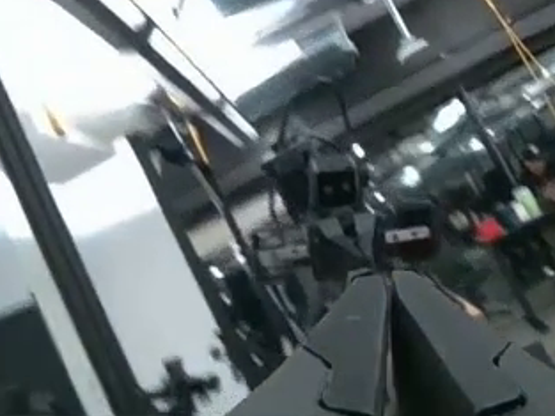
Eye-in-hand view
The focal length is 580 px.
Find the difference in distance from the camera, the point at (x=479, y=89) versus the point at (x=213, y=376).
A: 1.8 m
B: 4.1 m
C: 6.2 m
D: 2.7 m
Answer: D
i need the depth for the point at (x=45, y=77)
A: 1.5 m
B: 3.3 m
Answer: B
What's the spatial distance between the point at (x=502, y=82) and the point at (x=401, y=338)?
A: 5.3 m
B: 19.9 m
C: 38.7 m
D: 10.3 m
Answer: A
